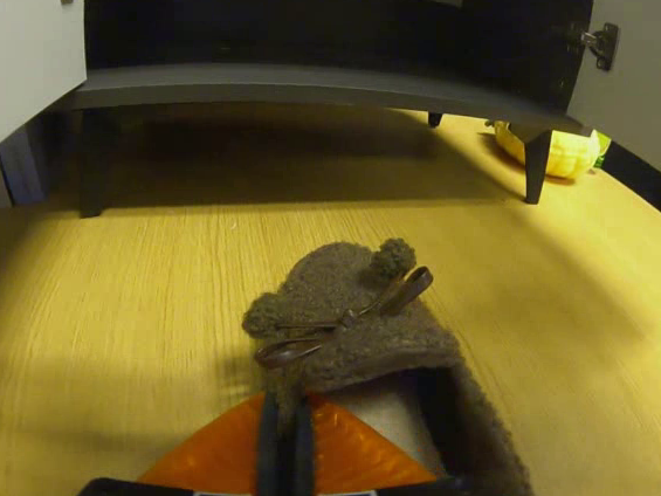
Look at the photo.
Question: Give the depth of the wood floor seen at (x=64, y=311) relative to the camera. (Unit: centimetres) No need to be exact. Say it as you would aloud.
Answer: nineteen centimetres

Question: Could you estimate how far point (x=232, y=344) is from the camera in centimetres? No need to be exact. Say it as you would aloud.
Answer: twenty centimetres

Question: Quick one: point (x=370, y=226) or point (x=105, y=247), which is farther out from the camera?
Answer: point (x=370, y=226)

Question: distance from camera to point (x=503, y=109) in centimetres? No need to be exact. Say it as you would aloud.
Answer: twenty-eight centimetres

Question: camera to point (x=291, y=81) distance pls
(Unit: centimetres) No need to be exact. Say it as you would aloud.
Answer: twenty-four centimetres

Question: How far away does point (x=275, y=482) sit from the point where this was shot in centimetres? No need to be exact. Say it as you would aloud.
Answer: eight centimetres

